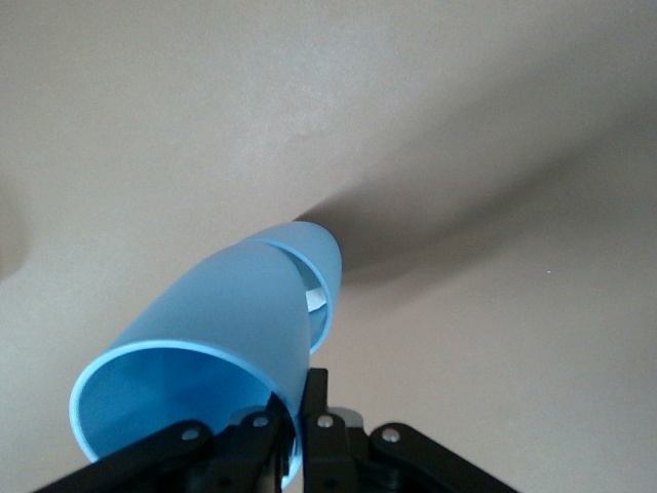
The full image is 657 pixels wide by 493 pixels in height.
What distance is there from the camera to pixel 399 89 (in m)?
0.269

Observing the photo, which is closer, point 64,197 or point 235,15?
point 235,15

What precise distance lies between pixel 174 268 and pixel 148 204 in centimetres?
6.0

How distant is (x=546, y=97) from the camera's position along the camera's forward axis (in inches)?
9.96

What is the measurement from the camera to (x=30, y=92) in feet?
1.064

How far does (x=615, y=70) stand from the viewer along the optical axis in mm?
241

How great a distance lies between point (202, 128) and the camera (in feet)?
1.004

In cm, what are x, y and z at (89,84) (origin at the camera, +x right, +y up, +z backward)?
(-19.1, 12.9, -31.2)

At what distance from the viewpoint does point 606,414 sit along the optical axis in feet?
1.065

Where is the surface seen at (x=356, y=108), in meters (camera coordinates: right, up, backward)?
(0.018, 0.098, -0.278)

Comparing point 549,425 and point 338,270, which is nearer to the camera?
point 338,270

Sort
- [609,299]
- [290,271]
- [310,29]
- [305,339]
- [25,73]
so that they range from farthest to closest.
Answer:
[25,73] → [609,299] → [310,29] → [290,271] → [305,339]

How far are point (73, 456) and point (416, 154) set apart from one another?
1.774ft

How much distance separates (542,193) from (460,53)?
0.360 feet

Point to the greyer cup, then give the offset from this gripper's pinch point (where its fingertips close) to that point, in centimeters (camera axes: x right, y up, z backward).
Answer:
[320, 270], offset (0.5, 4.7, -6.5)

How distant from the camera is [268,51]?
27.7 cm

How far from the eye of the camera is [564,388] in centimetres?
32.4

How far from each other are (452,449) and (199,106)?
0.370 metres
